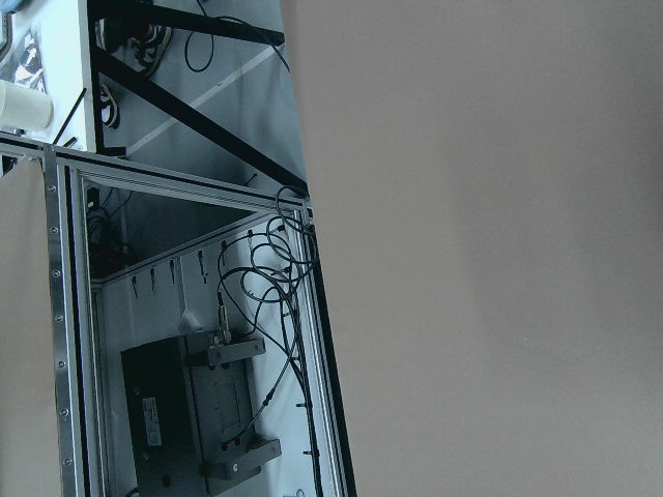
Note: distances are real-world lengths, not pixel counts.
How far is the point at 205,199 to the point at 623,19?
As the crow flies, the point at 205,199 to the point at 623,19 is 0.908 m.

Determine whether the point at 31,69 is located at a distance greater than 0.44 m from the camera. Reply YES or NO.
YES

depth from camera for the point at 623,19
The depth of the point at 623,19 is 0.327 m.

I need to know: is the point at 629,449 nearer the camera than the point at 380,450 is? Reply YES or NO.
YES

Please estimate how far the point at 633,470 lies from the point at 380,450.
The straight-line distance between the point at 633,470 and the point at 380,450 is 0.190 m.

